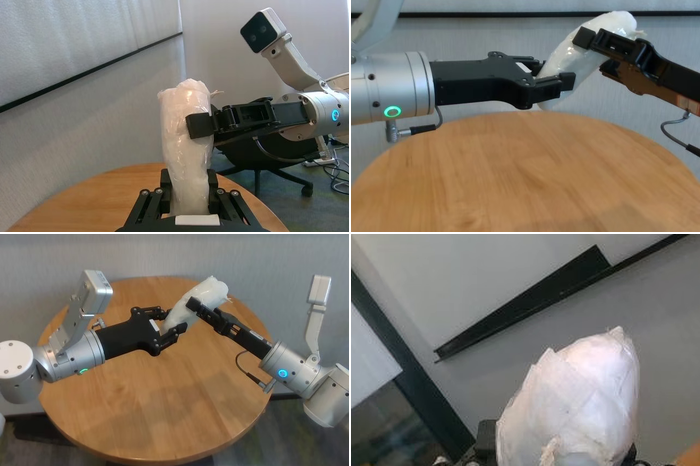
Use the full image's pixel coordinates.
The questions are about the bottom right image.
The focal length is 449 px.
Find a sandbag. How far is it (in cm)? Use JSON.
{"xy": [575, 397], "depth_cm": 13.3}
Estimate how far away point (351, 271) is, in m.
2.212
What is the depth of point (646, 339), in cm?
82.3
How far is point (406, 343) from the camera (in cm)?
229.5
